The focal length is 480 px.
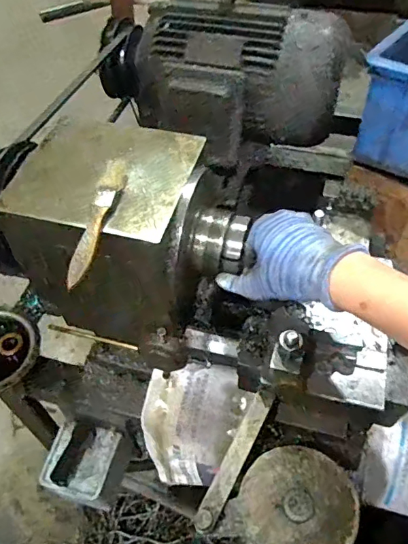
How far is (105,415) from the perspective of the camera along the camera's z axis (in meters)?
0.673

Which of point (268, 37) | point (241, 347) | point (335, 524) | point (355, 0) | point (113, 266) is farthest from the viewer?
point (355, 0)

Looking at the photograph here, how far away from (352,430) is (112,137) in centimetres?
39.2

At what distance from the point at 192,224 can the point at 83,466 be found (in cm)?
38.1

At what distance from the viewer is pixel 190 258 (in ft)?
1.602

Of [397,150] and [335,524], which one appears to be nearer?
[335,524]

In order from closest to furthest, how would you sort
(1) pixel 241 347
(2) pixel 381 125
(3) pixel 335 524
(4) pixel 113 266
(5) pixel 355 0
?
(3) pixel 335 524, (4) pixel 113 266, (1) pixel 241 347, (2) pixel 381 125, (5) pixel 355 0

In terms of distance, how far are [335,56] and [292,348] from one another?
1.537 feet

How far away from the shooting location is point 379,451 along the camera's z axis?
0.564 m

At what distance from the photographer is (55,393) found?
26.59 inches

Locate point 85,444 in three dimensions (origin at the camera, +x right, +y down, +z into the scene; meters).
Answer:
(-0.165, 0.240, 0.659)

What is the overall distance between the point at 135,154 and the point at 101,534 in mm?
1019

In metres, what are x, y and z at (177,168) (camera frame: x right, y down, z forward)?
(-0.027, -0.105, 0.485)

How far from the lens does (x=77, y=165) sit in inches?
19.62

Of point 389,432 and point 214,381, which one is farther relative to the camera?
point 214,381

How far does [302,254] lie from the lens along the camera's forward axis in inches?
15.71

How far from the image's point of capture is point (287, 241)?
0.412 m

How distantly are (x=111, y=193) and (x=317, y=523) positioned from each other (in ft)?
1.123

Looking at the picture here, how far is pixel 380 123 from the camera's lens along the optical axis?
60.8cm

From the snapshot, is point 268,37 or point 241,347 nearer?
point 241,347

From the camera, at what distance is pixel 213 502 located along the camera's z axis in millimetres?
404

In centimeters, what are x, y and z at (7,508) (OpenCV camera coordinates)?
(-51.4, 62.1, 123.9)

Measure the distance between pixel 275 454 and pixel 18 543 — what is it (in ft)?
3.524
